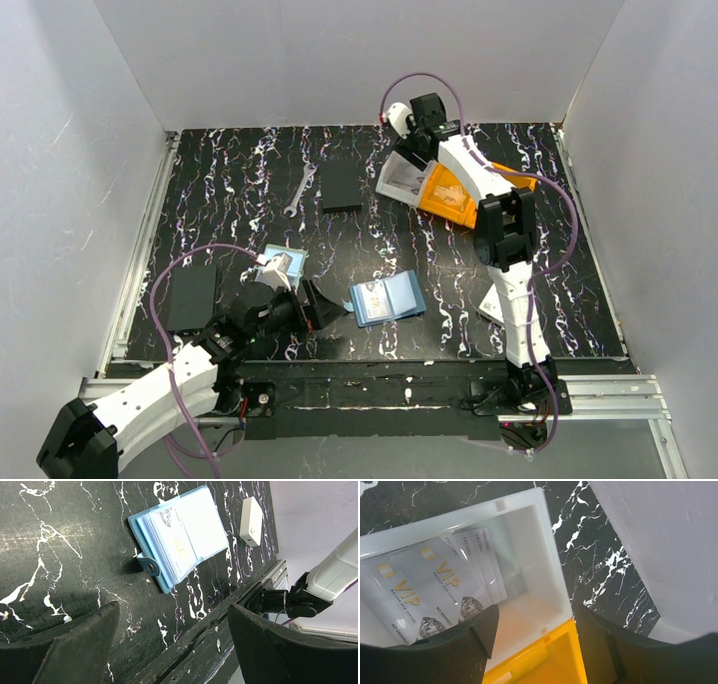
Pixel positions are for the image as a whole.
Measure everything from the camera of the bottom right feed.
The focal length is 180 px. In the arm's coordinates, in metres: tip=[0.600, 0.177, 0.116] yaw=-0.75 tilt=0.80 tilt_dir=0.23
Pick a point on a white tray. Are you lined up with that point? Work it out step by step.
White tray: at (552, 565)
Where the gripper would land if lowered straight down: (503, 586)
Offset right in the image: about 0.019 m
Offset up in the image: about 0.033 m
Image right, in the arm's axes = (cos(yaw), sin(yaw)) = (cos(-0.75), sin(-0.75)) = (0.732, -0.682)
Image up, in the arm's axes = (-sin(yaw), cos(yaw)) = (0.682, 0.732)
Move = offset right * image right + offset up * image up = 0.019 * (0.732, -0.682) + 0.033 * (0.682, 0.732) = (0.036, 0.011) m
New position = tip + move = (0.600, 0.177) + (0.036, 0.011) = (0.636, 0.188) m
Distance to move = sqrt(0.036^2 + 0.011^2) = 0.038 m
Lined up (within 0.02 m)? 0.038 >= 0.02, so no
